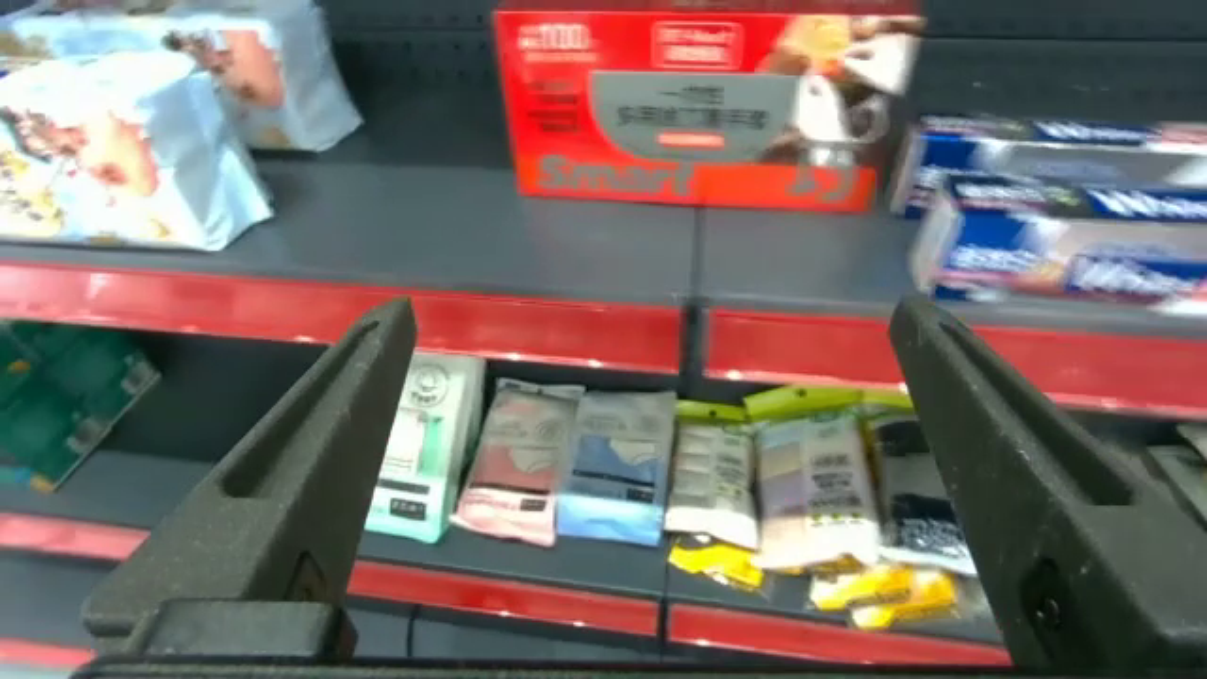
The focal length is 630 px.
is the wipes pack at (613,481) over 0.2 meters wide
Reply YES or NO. NO
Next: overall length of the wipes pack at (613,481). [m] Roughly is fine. 0.18 meters
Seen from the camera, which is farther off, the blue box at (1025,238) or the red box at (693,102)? The red box
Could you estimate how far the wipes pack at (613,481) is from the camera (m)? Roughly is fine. 0.70 meters
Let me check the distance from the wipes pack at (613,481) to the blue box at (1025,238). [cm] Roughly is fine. 48 centimeters
